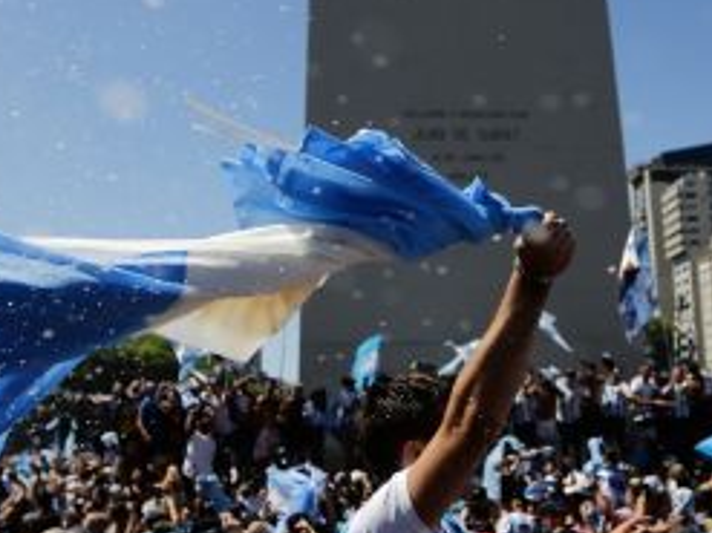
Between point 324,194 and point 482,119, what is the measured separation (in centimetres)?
1878

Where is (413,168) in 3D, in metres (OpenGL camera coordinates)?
(0.18, 0.29, -2.67)

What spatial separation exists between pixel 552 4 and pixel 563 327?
8.13 metres

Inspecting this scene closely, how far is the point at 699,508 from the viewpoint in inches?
329

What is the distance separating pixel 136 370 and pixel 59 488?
163 ft

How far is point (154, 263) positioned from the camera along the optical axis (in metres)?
2.90

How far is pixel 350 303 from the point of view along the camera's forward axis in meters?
19.2

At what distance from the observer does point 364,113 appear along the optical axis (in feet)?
68.2

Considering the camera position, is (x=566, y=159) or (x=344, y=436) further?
(x=566, y=159)

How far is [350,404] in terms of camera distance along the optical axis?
1416 cm

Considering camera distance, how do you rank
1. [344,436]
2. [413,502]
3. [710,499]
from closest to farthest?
[413,502]
[710,499]
[344,436]

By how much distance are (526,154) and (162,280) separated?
18676mm

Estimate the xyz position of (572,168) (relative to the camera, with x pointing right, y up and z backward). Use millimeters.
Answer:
(5164, 2295, -20740)

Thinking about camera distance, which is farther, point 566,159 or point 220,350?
point 566,159

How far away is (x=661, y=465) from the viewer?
13.3 m

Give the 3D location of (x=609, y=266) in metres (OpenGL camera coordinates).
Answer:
(5.86, 0.00, -19.80)

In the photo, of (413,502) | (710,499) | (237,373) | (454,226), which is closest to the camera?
(413,502)

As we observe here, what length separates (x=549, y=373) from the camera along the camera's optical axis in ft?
50.8

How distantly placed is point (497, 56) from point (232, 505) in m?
15.5

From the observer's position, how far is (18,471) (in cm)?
1443

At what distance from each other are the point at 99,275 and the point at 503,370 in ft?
5.51

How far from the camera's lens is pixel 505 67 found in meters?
21.4

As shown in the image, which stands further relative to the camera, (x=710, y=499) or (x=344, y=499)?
(x=344, y=499)
